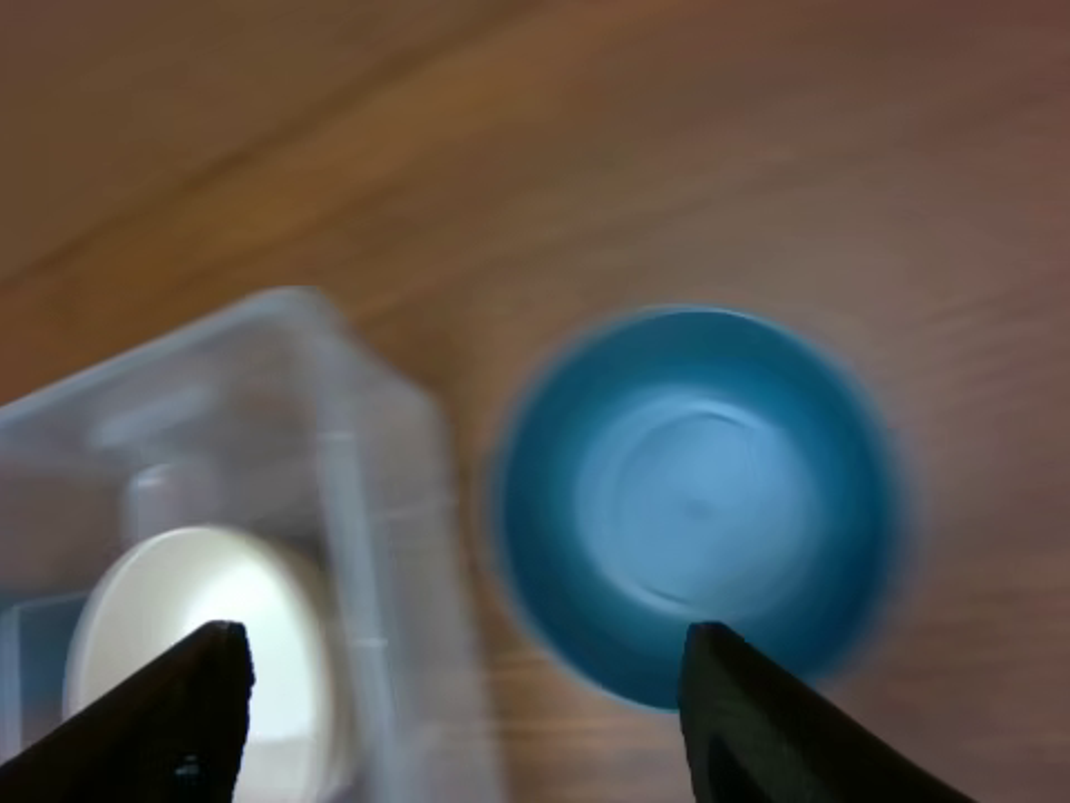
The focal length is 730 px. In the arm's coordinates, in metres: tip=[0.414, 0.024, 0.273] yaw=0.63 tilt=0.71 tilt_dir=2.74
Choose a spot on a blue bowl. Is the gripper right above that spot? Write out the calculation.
Blue bowl: at (694, 505)
Where the gripper would land: (691, 562)
Error right in the image: about 0.003 m
Error up in the image: about 0.028 m
Image right, in the arm's axes = (cos(yaw), sin(yaw)) = (cos(0.63), sin(0.63)) = (0.808, 0.589)
Image up, in the arm's axes = (-sin(yaw), cos(yaw)) = (-0.589, 0.808)
Move = error right * image right + error up * image up = 0.003 * (0.808, 0.589) + 0.028 * (-0.589, 0.808) = (-0.014, 0.024) m
New position = tip + move = (0.414, 0.024) + (-0.014, 0.024) = (0.400, 0.048) m
Length of the move = sqrt((-0.014)^2 + 0.024^2) = 0.028 m
Lined up (within 0.02 m)? 0.028 >= 0.02, so no
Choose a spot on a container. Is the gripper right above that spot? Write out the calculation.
Container: at (248, 427)
Where the gripper would land: (691, 562)
Error right in the image: about -0.252 m
Error up in the image: about 0.074 m
Image right, in the arm's axes = (cos(yaw), sin(yaw)) = (cos(0.63), sin(0.63)) = (0.808, 0.589)
Image up, in the arm's axes = (-sin(yaw), cos(yaw)) = (-0.589, 0.808)
Move = error right * image right + error up * image up = -0.252 * (0.808, 0.589) + 0.074 * (-0.589, 0.808) = (-0.247, -0.089) m
New position = tip + move = (0.414, 0.024) + (-0.247, -0.089) = (0.167, -0.065) m
Length of the move = sqrt((-0.247)^2 + (-0.089)^2) = 0.263 m
Lined up (within 0.02 m)? 0.263 >= 0.02, so no
